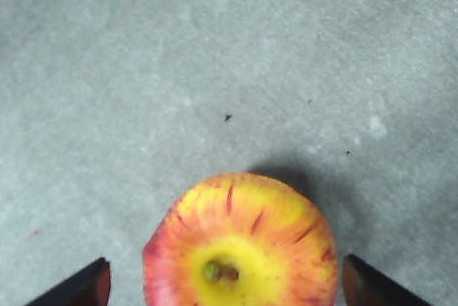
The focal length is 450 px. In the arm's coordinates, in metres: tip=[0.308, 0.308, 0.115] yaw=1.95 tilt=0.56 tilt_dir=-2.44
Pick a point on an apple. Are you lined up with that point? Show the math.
Apple: pixel (240, 274)
Spot straight below the gripper: (240, 266)
Gap right in the image ≈ 0.000 m
Gap up in the image ≈ -0.003 m
Image right, in the arm's axes = (cos(yaw), sin(yaw)) = (cos(1.95), sin(1.95)) = (-0.370, 0.929)
Image up, in the arm's axes = (-sin(yaw), cos(yaw)) = (-0.929, -0.370)
Move = gap right * image right + gap up * image up = 0.000 * (-0.370, 0.929) + (-0.003) * (-0.929, -0.370) = (0.003, 0.001) m
Target = tip + move = (0.308, 0.308) + (0.003, 0.001) = (0.311, 0.309) m
Length of the move = sqrt(0.003^2 + 0.001^2) = 0.003 m
Lined up (within 0.02 m)? 0.003 < 0.02, so yes
